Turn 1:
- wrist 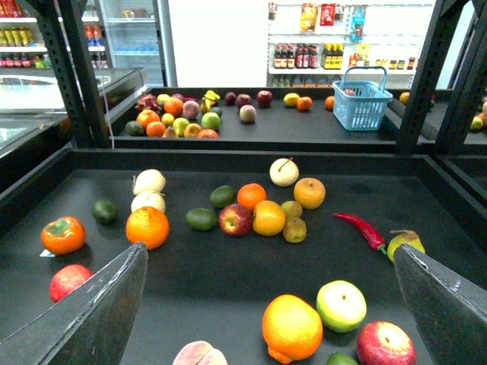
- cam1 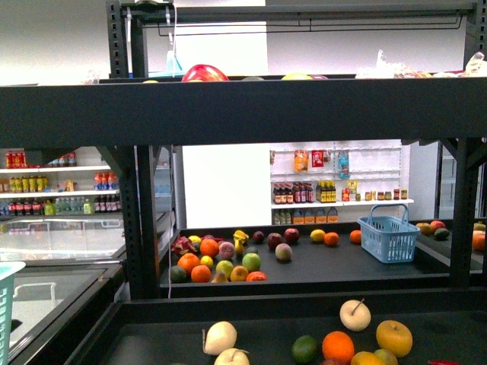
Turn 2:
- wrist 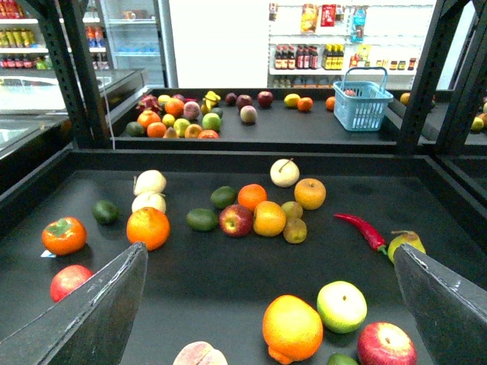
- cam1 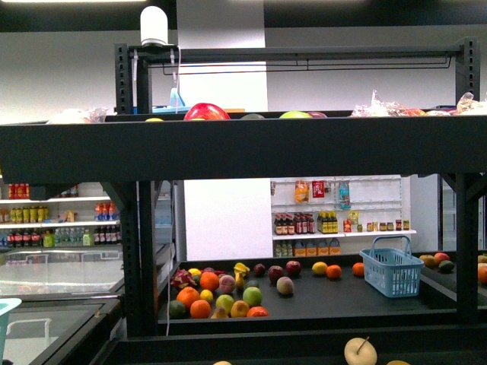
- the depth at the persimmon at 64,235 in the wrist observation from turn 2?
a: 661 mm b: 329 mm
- a: 661 mm
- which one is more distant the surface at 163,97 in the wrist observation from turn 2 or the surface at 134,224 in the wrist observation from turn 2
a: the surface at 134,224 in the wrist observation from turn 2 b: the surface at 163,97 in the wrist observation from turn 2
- b: the surface at 163,97 in the wrist observation from turn 2
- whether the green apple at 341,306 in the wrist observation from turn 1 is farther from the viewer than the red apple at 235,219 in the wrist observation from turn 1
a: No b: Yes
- a: No
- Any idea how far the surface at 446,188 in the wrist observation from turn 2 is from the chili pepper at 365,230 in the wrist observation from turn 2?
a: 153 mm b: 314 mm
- b: 314 mm
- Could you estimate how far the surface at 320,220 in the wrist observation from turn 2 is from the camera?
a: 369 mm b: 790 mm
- b: 790 mm
